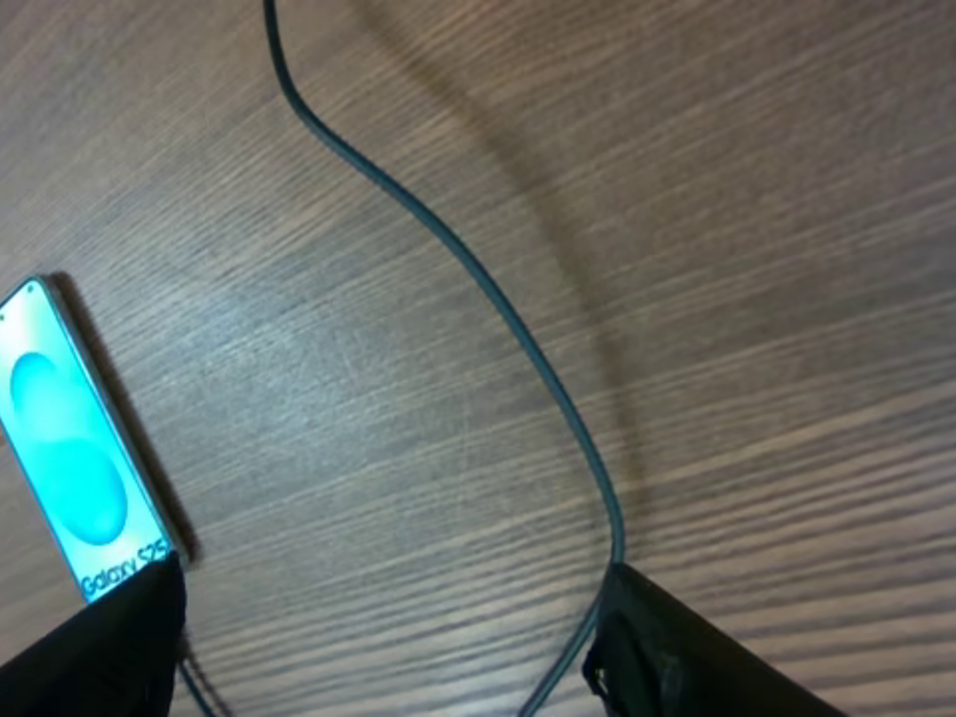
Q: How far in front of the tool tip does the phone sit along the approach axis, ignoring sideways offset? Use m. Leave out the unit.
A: 0.168
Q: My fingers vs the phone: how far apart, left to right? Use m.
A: 0.139 to the left
